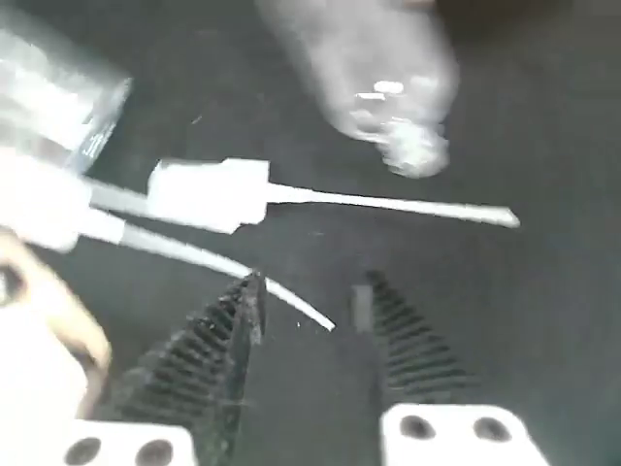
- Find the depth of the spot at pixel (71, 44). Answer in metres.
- 0.155 m
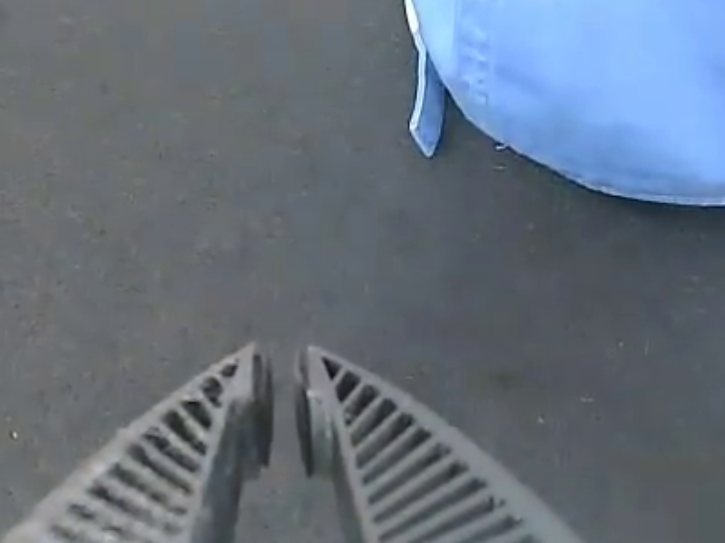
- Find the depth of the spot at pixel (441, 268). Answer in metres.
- 0.252 m
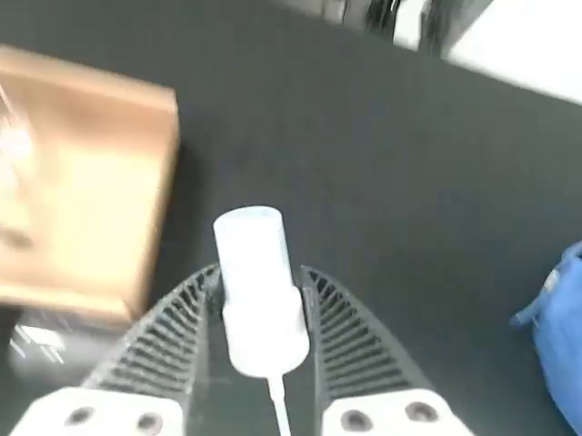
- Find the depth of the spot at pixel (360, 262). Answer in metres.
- 0.338 m
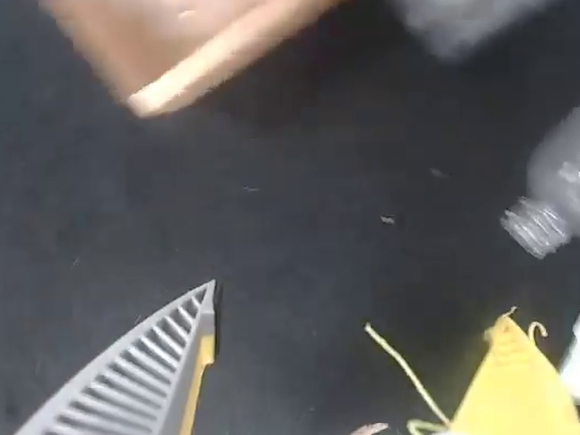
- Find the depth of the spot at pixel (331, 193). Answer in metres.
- 0.217 m
